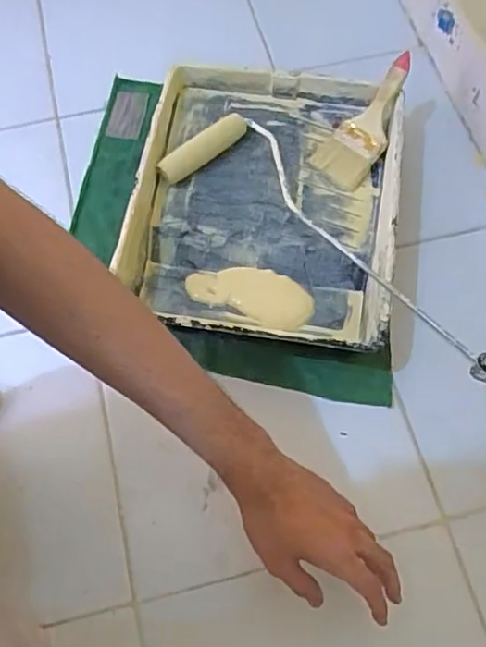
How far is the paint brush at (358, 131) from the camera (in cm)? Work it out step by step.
Opposite edges: (409, 51), (313, 167)
Physical size parallel to the image plane ≈ 17.3 cm
Size in pixels = √((409 − 313)² + (167 − 51)²) = 151 px
Focal length ≈ 600 px
Distance = focal length × physical size ÷ size in pixels = 600 × 17.3 ÷ 151 = 68.7 cm
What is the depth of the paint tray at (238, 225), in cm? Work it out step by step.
Opposite edges: (124, 213), (398, 213)
Physical size parallel to the image plane ≈ 30.8 cm
Size in pixels = 398 − 124 = 274 px
Distance = focal length × physical size ÷ size in pixels = 600 × 30.8 ÷ 274 = 67.4 cm
